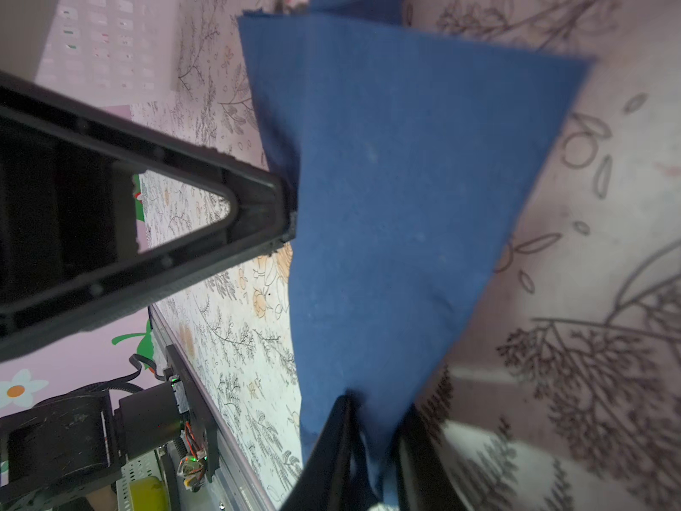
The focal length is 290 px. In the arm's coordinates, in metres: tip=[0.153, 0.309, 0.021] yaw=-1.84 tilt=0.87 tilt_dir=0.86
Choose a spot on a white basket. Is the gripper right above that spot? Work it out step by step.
White basket: at (107, 62)
Where the gripper would land: (370, 413)
Gap right in the picture: about -0.219 m
Gap up in the picture: about 0.157 m
Picture right, in the arm's axes = (cos(yaw), sin(yaw)) = (cos(-1.84), sin(-1.84)) = (-0.266, -0.964)
Picture up, in the arm's axes = (-sin(yaw), cos(yaw)) = (0.964, -0.266)
Move = gap right * picture right + gap up * picture up = -0.219 * (-0.266, -0.964) + 0.157 * (0.964, -0.266) = (0.210, 0.169) m
Goal = tip + move = (0.153, 0.309) + (0.210, 0.169) = (0.363, 0.478) m
Distance to move = sqrt(0.210^2 + 0.169^2) = 0.270 m
Lined up (within 0.02 m)? 0.270 >= 0.02, so no
